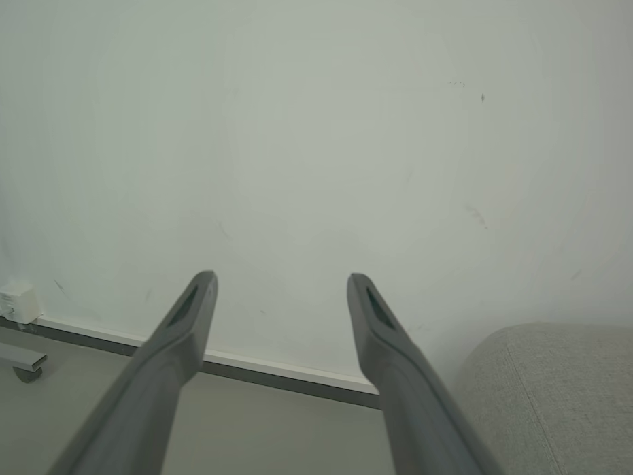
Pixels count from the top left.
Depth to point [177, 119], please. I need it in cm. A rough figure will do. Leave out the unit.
56

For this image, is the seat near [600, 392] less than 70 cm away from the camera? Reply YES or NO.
YES.

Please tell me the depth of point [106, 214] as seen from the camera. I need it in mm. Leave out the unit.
652

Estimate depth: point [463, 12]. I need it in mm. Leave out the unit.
438

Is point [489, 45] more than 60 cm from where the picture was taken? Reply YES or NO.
NO.

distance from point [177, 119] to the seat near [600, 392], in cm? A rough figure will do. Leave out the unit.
65

